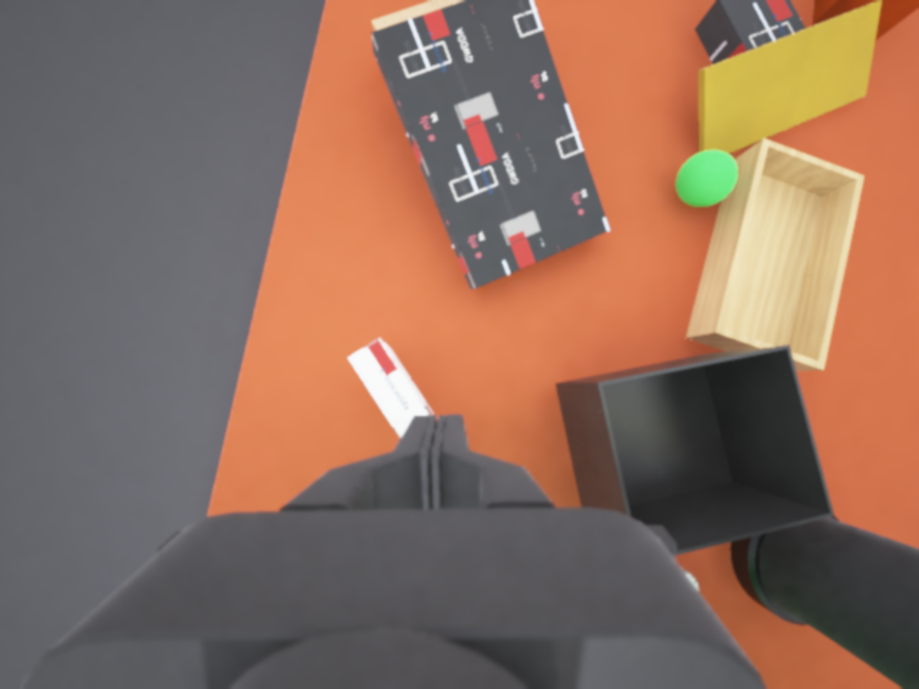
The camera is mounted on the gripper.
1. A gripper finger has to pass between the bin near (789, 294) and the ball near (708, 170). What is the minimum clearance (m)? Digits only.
0.009
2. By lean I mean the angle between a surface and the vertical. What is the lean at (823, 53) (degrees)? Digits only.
58
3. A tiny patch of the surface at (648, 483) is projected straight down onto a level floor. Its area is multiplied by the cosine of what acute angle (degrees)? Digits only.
0
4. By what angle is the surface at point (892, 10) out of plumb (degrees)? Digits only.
0
